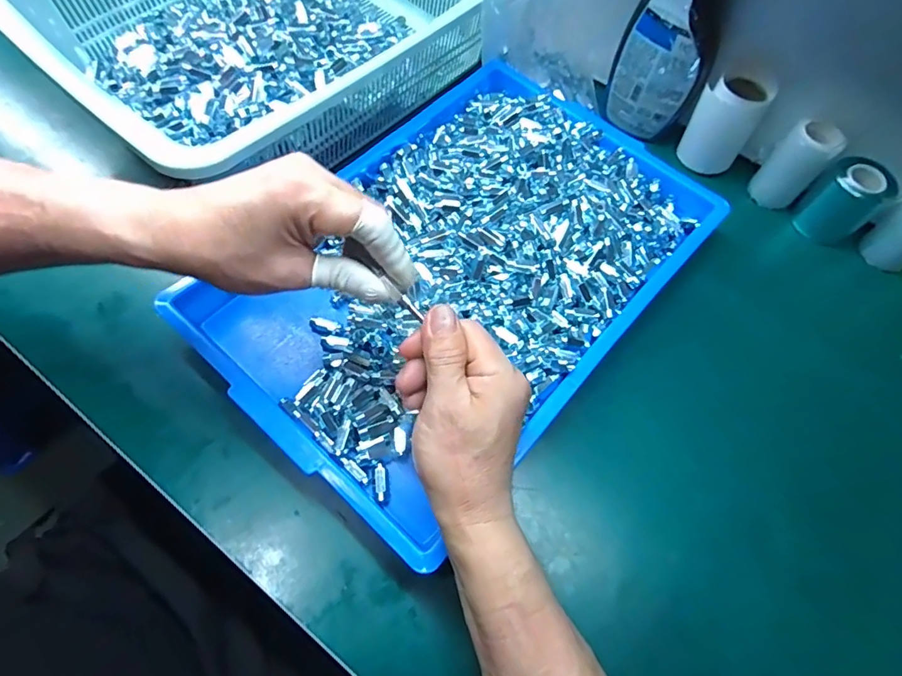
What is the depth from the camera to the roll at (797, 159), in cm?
49.5
